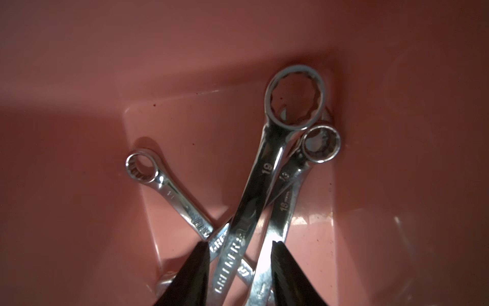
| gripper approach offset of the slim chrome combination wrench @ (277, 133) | 23 millimeters |
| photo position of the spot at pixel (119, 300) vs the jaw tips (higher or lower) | lower |
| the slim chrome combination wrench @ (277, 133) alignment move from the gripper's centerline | right by 19 millimeters and up by 56 millimeters |
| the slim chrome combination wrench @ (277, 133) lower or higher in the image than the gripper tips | higher |
